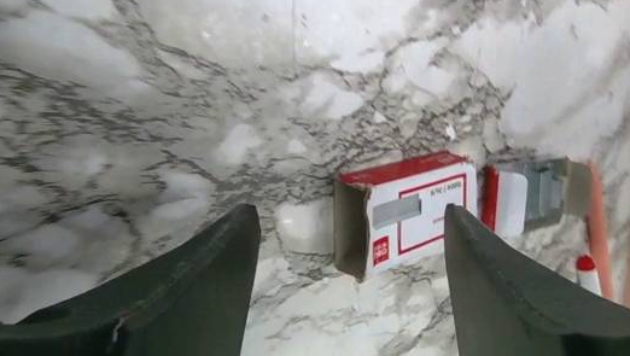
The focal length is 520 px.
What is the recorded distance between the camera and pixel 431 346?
10.48 inches

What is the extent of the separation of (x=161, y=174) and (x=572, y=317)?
0.405 ft

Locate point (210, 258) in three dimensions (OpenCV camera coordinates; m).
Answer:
(-0.020, 0.016, 0.107)

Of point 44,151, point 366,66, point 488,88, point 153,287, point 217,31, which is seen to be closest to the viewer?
point 153,287

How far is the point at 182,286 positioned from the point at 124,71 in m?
0.079

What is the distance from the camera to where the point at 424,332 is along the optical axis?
0.851ft

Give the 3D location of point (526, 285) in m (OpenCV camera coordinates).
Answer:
(0.036, 0.018, 0.085)

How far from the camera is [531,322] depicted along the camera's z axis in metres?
0.069

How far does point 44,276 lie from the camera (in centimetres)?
14.7

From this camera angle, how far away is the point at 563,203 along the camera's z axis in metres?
0.303

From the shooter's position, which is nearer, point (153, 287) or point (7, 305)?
point (153, 287)

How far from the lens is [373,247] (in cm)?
20.0

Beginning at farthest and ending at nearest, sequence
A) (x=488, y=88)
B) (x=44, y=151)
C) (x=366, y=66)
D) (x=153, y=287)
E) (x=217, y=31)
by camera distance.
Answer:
(x=488, y=88) → (x=366, y=66) → (x=217, y=31) → (x=44, y=151) → (x=153, y=287)

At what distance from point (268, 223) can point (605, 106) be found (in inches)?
11.02

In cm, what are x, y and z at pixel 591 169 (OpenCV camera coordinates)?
(18.7, -0.5, 33.3)

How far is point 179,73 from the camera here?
0.157 meters

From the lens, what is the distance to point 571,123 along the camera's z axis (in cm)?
31.9

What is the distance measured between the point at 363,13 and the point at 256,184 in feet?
0.249

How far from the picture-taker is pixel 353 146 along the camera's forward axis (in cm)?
20.6

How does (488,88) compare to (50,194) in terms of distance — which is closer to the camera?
(50,194)

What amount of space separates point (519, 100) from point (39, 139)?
0.229 m

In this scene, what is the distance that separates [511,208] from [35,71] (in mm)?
217
